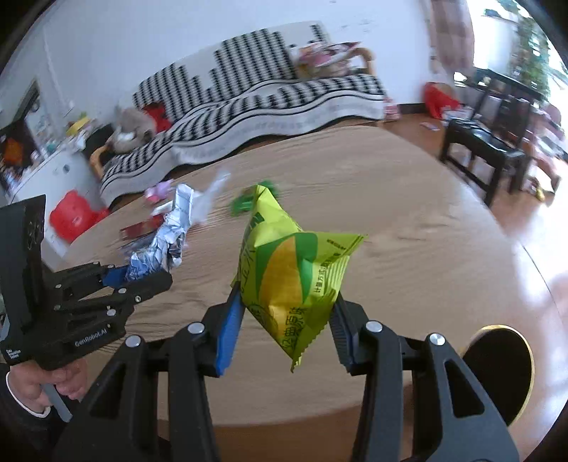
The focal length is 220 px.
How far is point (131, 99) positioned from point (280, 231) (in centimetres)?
180.1

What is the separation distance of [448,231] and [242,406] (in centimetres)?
30.5

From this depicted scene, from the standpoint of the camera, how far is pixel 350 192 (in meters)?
0.32

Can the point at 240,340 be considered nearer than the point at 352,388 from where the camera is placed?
No

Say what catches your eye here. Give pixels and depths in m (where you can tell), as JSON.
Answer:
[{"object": "yellow-green snack bag", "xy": [294, 270], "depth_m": 0.095}, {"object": "dark bin", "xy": [497, 369]}]

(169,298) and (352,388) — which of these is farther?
(169,298)

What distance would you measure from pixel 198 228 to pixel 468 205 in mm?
435

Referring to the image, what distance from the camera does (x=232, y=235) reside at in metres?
0.32

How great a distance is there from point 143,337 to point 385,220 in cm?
35.9

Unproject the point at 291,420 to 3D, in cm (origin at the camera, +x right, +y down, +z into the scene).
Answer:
(0.6, 16.1, 13.5)

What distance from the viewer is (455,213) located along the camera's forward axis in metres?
0.24

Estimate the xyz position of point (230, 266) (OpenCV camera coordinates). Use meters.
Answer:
(-0.070, 0.044, 0.274)

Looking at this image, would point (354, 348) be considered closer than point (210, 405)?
Yes

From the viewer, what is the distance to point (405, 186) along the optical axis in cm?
29.5

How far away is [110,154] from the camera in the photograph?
102.4 centimetres

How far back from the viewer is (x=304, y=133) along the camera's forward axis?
925 mm

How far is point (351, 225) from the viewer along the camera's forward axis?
27.1 centimetres

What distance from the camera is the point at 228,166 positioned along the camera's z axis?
488mm
